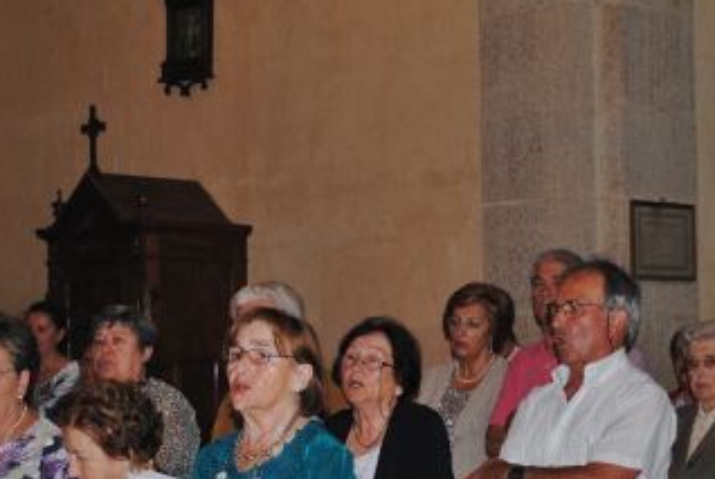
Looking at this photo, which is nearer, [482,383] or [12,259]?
[482,383]

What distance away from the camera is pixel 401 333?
4539 mm

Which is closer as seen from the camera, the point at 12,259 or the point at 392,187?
the point at 392,187

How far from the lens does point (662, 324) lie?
8.14m

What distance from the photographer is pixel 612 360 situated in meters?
4.00

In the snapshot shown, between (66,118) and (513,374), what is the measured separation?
19.8 feet

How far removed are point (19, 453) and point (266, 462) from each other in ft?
3.29

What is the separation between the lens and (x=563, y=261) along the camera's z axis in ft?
19.4

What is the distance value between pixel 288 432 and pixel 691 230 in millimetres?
5274

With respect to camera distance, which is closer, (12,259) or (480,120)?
(480,120)

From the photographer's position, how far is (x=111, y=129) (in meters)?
10.7

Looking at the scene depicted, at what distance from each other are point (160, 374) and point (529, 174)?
2589 millimetres

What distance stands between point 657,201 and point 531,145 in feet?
2.19

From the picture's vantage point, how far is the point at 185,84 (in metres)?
10.1

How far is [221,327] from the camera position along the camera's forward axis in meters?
9.70

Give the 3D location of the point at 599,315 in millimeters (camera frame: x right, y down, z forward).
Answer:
(575, 182, 3970)

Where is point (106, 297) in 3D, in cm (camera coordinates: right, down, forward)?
(-144, 34, 971)

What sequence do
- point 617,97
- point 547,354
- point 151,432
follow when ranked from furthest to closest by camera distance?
point 617,97 > point 547,354 > point 151,432

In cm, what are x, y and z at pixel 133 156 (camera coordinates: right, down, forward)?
(-138, -51, 1050)

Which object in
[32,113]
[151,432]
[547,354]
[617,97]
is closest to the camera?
[151,432]

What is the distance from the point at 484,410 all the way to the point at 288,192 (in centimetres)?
389

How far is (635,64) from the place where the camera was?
7962 millimetres

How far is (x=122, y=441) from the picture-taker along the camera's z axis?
3.47 metres
